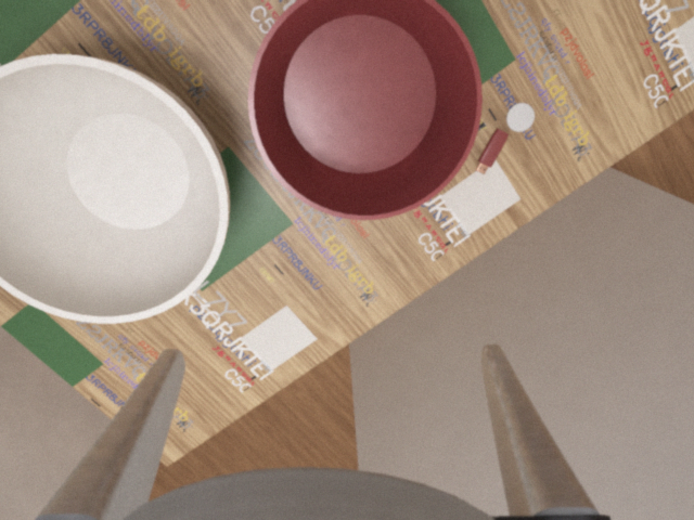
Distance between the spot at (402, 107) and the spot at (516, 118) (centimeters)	8.8 centimeters
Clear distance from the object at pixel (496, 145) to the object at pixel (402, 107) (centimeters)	4.3 centimeters
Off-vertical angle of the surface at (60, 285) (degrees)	15 degrees
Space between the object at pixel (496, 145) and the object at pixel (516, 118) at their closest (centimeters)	0.4 centimeters
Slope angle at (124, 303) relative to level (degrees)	81 degrees
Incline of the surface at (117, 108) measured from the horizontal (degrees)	45 degrees
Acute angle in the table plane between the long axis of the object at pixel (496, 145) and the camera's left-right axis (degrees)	65 degrees
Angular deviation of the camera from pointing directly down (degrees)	22 degrees
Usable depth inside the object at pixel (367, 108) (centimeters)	6.7 centimeters
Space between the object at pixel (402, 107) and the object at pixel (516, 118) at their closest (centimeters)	5.3 centimeters
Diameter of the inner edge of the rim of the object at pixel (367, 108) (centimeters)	13.8 centimeters
